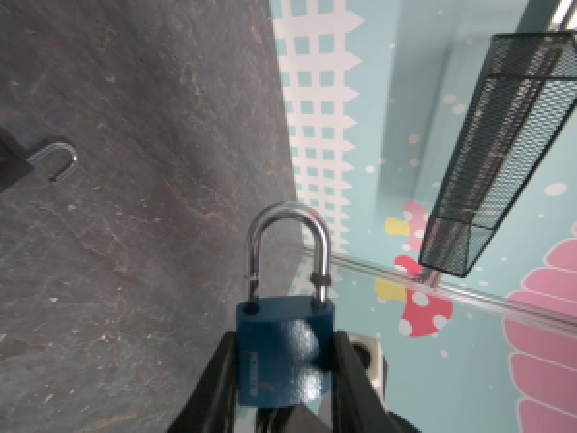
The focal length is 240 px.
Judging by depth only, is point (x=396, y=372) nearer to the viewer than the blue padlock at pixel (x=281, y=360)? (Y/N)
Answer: N
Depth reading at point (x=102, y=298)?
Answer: 24.4 cm
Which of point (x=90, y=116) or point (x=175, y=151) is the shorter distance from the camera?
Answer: point (x=90, y=116)
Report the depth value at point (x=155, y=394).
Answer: 34.1 cm
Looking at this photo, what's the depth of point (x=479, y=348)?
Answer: 70.4 cm
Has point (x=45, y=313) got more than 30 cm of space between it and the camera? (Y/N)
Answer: N
